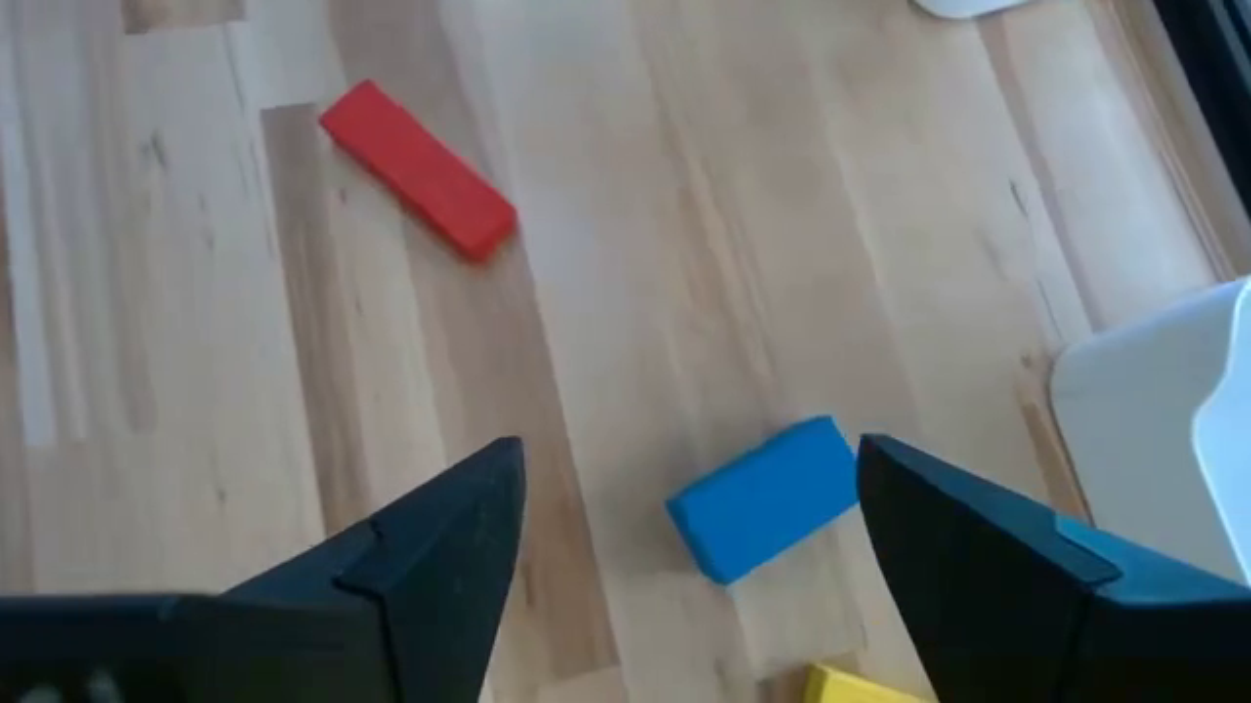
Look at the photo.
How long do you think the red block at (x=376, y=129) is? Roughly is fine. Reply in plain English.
I'd guess 8 centimetres.

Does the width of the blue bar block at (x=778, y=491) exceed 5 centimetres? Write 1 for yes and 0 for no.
0

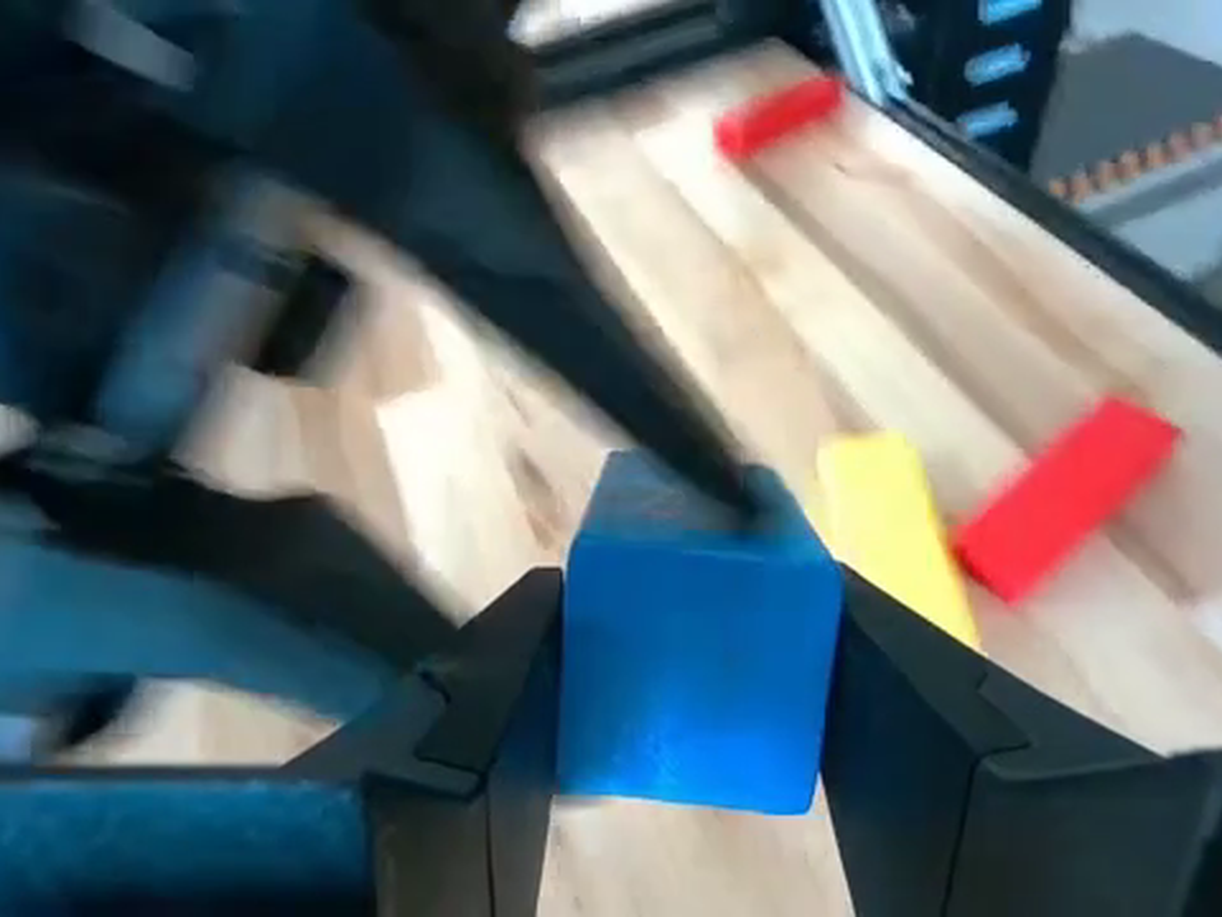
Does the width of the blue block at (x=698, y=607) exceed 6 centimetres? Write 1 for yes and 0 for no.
0

